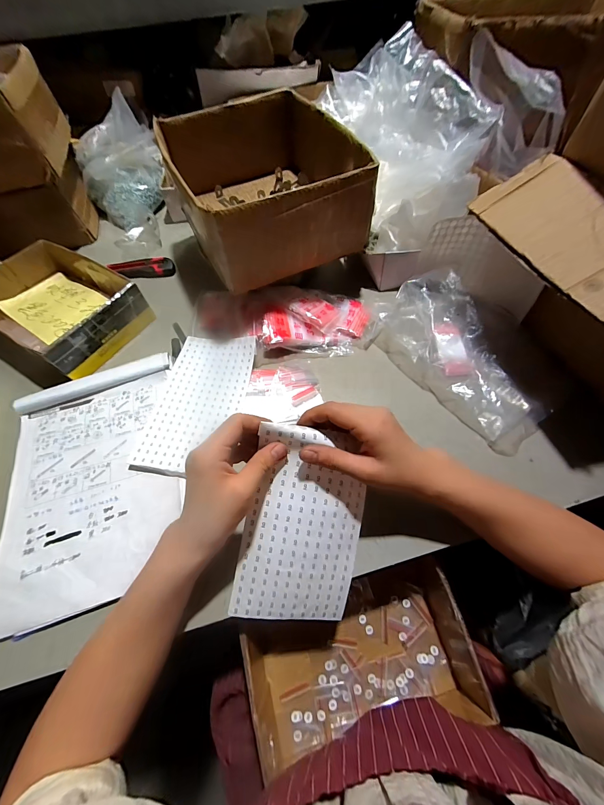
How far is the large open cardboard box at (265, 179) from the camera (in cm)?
49.4
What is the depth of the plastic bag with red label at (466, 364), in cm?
45.0
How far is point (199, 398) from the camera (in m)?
0.43
